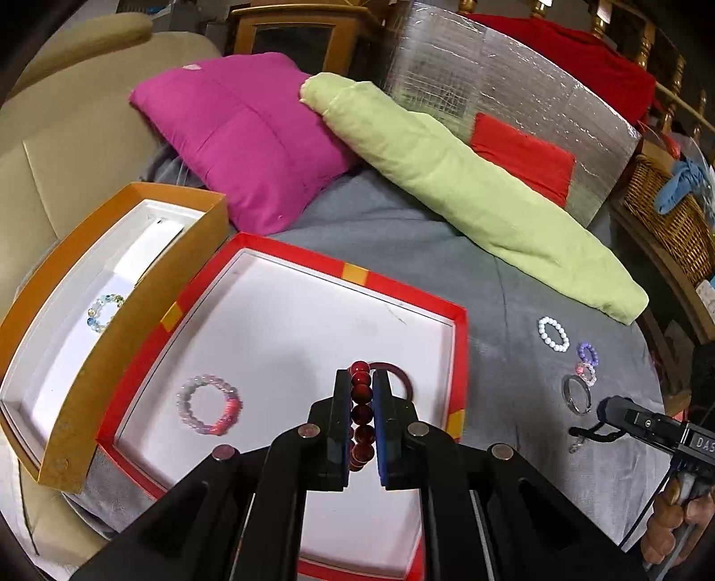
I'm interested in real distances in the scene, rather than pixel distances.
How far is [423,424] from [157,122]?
1.589ft

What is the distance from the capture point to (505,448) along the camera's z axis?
0.215 feet

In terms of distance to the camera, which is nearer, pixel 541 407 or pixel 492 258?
pixel 541 407

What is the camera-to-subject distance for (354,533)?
0.149 m

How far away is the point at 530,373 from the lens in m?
0.287

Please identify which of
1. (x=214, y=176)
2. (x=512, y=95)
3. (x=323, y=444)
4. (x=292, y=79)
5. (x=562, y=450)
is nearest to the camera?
(x=323, y=444)

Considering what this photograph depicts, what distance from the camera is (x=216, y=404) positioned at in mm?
191

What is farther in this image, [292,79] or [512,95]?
[512,95]

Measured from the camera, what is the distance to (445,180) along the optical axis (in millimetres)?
382

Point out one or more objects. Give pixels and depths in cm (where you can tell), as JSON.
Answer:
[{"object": "dark red round-bead bracelet", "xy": [360, 416]}, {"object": "white-lined red cardboard tray", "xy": [460, 340], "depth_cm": 25.7}, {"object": "pink-and-clear bead bracelet", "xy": [209, 405]}]

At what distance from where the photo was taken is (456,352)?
25.5 cm

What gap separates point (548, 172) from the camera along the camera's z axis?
2.275ft

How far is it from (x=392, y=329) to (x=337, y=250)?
12.9cm

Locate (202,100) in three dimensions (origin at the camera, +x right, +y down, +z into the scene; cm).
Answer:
(-22.3, -29.7, 26.3)

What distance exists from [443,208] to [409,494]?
397mm

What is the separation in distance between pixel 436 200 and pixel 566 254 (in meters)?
0.311

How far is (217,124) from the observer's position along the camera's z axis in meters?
0.279

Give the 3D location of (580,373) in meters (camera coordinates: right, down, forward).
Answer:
(0.331, 0.099, 0.298)
